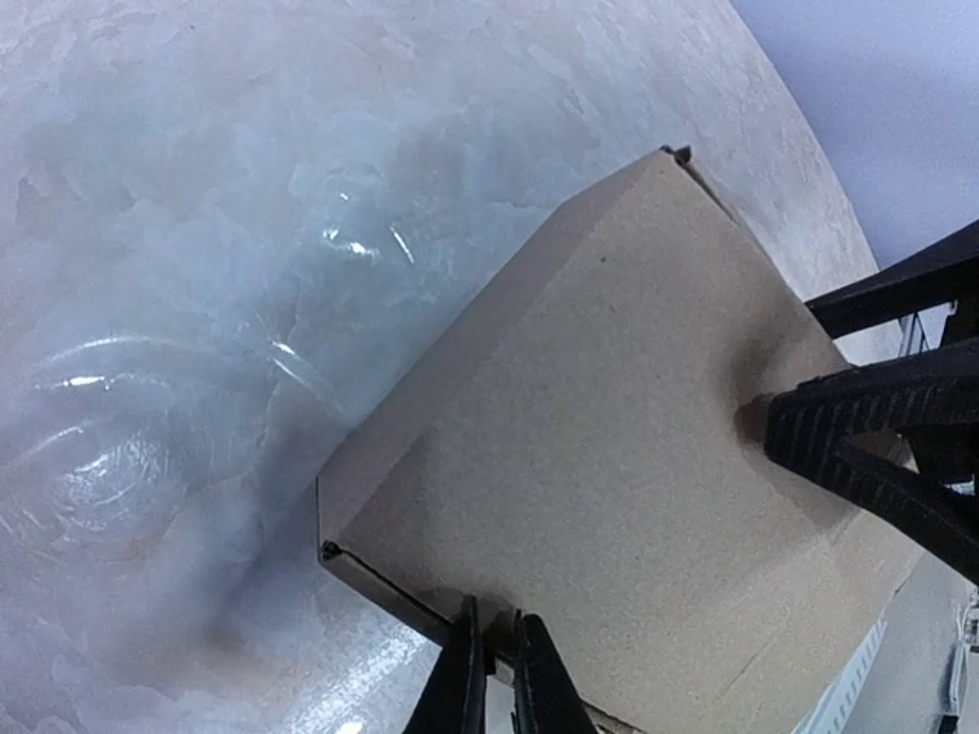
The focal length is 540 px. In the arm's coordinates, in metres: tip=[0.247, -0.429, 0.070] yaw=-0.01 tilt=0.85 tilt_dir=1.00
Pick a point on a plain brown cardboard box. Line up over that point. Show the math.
Plain brown cardboard box: at (562, 467)
Spot straight below the gripper: (497, 635)
Offset right in the picture ≈ 0.009 m
Offset up in the picture ≈ 0.033 m
Picture right, in the arm's axes = (cos(yaw), sin(yaw)) = (cos(-0.01), sin(-0.01)) = (1.000, -0.010)
Picture up, in the arm's axes = (-sin(yaw), cos(yaw)) = (0.010, 1.000)
Move = offset right × picture right + offset up × picture up = 0.009 × (1.000, -0.010) + 0.033 × (0.010, 1.000) = (0.009, 0.033) m
Target = tip + move = (0.247, -0.429) + (0.009, 0.033) = (0.256, -0.396) m
Length of the move = √(0.009² + 0.033²) = 0.034 m
Lined up to begin with (within 0.02 m)? 0.034 ≥ 0.02, so no
